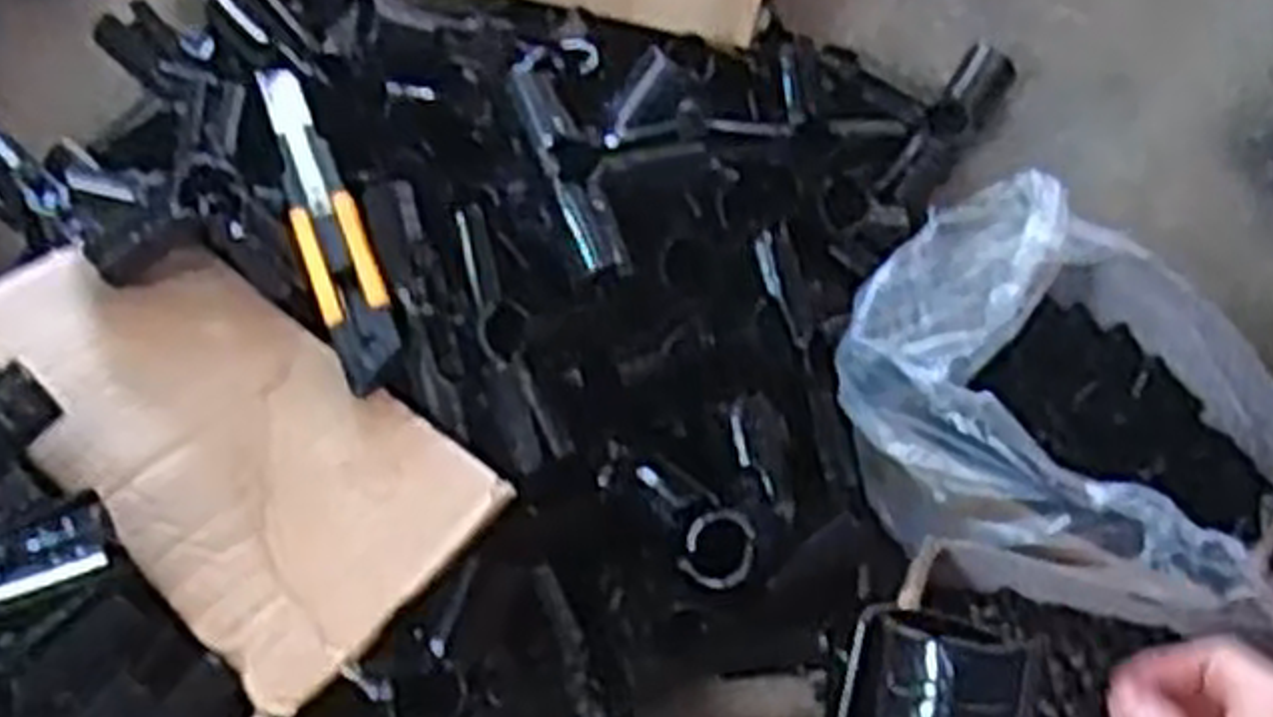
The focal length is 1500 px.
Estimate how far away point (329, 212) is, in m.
0.729
